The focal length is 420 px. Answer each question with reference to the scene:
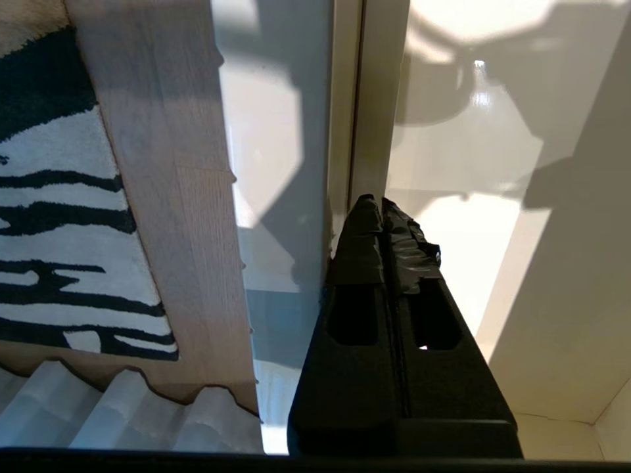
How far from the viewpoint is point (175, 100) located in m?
0.53

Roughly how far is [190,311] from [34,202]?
0.952ft

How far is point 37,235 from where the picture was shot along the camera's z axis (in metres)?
0.69

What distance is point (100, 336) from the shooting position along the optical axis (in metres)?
0.83

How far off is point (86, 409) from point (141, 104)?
69.9 cm

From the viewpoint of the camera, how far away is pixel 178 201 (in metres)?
0.62

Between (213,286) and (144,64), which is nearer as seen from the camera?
(144,64)

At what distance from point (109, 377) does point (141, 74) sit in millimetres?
669

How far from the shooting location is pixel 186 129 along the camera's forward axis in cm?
54.8

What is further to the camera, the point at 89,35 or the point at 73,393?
the point at 73,393

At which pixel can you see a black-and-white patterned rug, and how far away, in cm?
[16,217], 67.5 cm

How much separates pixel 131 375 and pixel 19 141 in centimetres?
49.9

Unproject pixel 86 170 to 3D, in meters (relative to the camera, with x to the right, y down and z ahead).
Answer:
(-0.319, -0.093, 0.606)

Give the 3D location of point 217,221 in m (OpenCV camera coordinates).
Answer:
(-0.144, -0.022, 0.631)

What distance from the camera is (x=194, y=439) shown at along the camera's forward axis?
81.0 cm

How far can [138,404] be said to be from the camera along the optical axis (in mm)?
854

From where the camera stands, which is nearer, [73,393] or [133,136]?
[133,136]

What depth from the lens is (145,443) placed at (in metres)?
0.83
